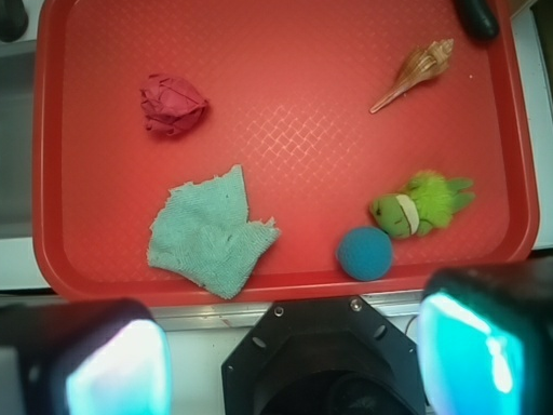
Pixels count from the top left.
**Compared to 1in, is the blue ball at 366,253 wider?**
yes

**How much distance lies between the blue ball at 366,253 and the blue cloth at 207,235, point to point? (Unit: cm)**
11.9cm

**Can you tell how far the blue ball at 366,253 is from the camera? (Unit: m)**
0.265m

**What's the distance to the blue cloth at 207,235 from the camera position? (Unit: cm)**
26.4cm

